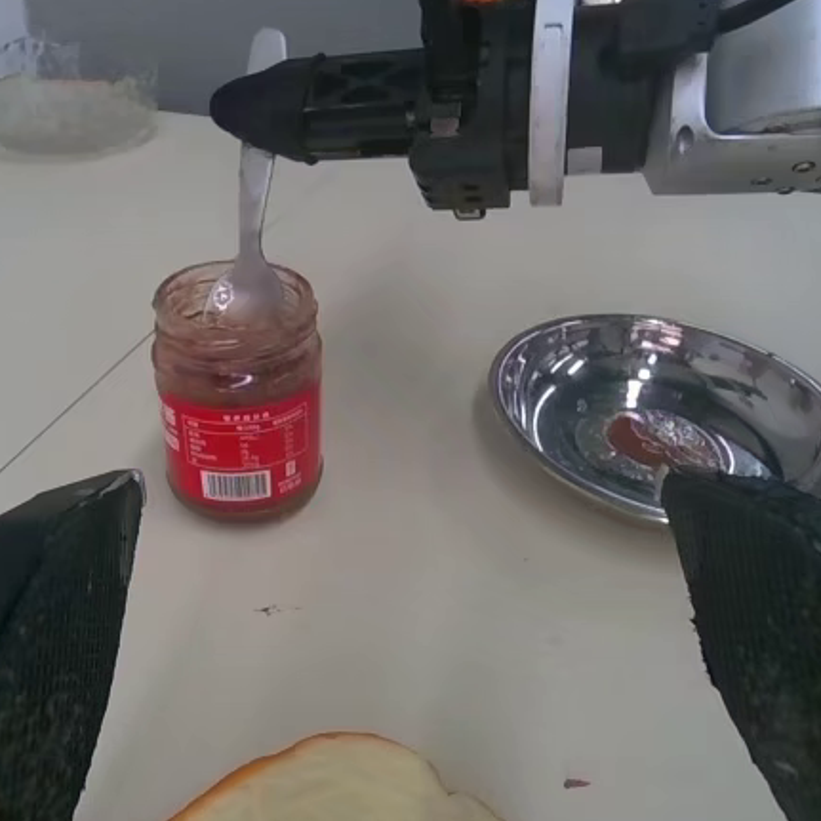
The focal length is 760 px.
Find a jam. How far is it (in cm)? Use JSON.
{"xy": [237, 393], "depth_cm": 24.1}
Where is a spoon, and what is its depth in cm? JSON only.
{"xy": [250, 193], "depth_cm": 24.2}
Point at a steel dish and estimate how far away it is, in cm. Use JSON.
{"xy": [679, 408], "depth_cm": 32.6}
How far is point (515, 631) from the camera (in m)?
0.24
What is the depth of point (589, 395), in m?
0.33
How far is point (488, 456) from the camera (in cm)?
30.8
